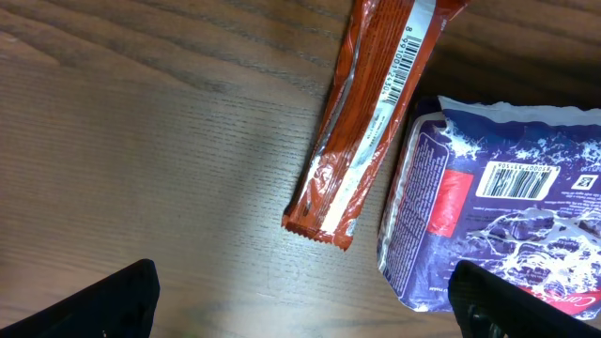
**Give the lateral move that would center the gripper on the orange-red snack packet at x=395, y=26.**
To line the gripper up with the orange-red snack packet at x=395, y=26, it needs to move 4.2 centimeters to the right.

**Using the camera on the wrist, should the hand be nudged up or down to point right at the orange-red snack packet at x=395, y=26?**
To aim directly at the orange-red snack packet at x=395, y=26, the end effector must shift, in its own camera frame, up.

